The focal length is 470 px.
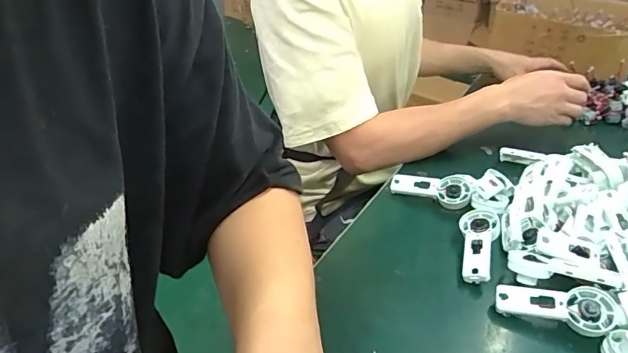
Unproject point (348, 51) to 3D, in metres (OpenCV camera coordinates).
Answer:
(0.045, -0.165, 0.613)

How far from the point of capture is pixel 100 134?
23.2cm

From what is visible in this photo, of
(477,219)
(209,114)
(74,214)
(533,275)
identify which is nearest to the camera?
(74,214)

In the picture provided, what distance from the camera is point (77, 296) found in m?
0.226

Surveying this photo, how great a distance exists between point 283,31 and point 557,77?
432 mm

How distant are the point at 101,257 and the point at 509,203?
0.453 meters

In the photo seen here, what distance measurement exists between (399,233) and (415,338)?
150mm

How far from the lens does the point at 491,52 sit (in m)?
0.925

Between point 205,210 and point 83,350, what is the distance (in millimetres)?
129

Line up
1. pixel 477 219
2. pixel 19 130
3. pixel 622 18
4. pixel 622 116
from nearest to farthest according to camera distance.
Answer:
pixel 19 130 → pixel 477 219 → pixel 622 116 → pixel 622 18

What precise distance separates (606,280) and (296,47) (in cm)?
41.9

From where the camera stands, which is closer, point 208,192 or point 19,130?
point 19,130

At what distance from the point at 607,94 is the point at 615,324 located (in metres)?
0.668

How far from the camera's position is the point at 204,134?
0.307 metres

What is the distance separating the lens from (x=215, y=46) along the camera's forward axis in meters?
0.304

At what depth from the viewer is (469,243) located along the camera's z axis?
1.597 feet

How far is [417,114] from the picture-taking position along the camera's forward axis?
2.158 ft

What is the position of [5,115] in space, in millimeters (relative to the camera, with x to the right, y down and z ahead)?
(-122, -24, 184)

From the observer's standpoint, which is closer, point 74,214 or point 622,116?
point 74,214

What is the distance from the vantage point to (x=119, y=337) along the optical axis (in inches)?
10.16

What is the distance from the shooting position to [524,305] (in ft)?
1.351

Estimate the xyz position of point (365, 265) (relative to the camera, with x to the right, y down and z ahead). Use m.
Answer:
(0.052, 0.090, 0.467)
